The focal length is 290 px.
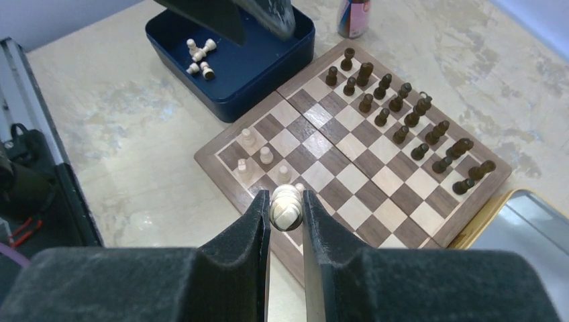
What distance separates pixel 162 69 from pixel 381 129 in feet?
1.123

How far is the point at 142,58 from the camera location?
18.17 inches

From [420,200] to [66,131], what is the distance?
493 millimetres

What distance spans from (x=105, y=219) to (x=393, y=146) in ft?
1.250

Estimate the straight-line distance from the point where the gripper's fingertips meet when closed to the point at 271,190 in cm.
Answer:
20.6

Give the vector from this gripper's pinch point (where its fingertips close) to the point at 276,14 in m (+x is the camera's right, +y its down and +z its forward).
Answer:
(-0.008, -0.116, 0.043)

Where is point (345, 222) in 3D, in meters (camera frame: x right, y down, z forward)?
(0.065, 0.066, 0.339)

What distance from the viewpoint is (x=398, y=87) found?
0.404 meters

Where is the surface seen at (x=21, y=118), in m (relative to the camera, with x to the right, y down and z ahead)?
(-0.394, -0.070, 0.422)

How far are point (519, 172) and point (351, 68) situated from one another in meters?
0.265

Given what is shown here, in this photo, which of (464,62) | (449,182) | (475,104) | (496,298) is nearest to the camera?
(496,298)

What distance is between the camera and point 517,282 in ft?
0.103

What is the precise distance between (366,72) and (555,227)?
0.928 ft

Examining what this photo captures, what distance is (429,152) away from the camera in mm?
368

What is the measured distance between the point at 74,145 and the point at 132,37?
200 mm

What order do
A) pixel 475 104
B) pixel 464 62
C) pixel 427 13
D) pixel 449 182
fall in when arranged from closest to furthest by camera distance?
pixel 449 182
pixel 475 104
pixel 464 62
pixel 427 13

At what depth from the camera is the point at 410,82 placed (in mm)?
436

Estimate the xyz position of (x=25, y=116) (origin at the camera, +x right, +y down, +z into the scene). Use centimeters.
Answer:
(-38.8, -7.3, 42.3)

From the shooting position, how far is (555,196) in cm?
37.1

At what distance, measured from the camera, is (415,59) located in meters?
0.451

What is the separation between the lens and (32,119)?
42.1cm

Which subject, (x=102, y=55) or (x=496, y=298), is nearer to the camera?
(x=496, y=298)

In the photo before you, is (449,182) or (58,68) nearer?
(449,182)

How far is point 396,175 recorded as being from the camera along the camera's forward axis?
0.358 meters

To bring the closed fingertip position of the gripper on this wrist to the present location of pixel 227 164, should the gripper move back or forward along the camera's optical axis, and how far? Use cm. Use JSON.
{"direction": "forward", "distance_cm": 21.8}

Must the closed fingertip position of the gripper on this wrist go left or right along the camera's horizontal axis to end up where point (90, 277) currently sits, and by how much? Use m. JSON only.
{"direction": "left", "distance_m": 0.020}

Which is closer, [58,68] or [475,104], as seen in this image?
[475,104]
